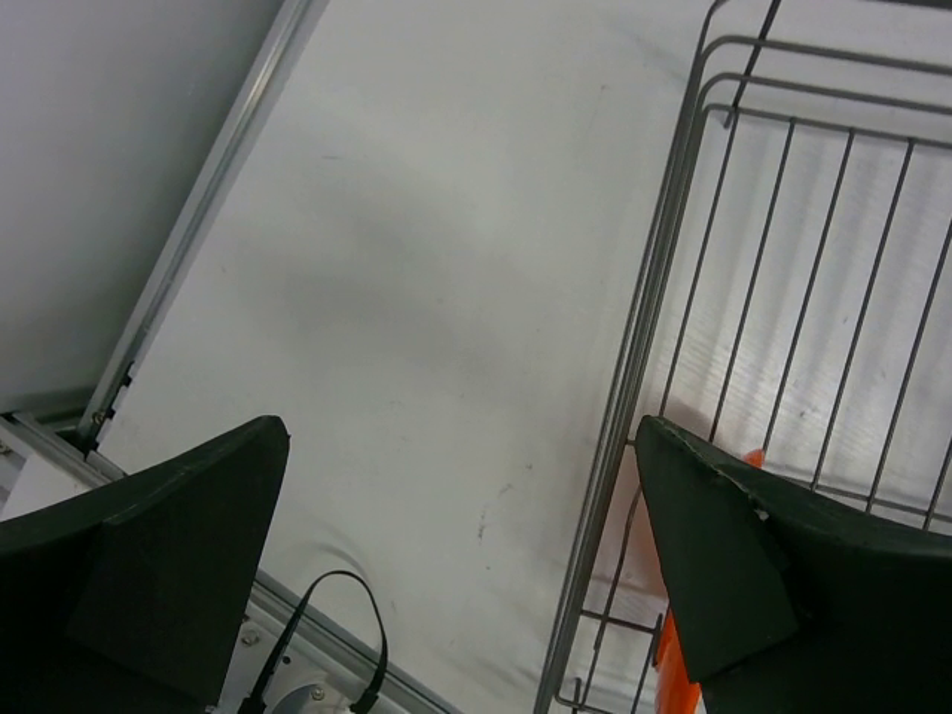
Prompt: Give the along-axis distance from the fingertip plane to the rack located at column 789, row 333.
Response: about 5.6 inches

Prompt: For alignment with the rack located at column 789, row 333, what lateral step should the arm take?
Response: right by 7.3 inches

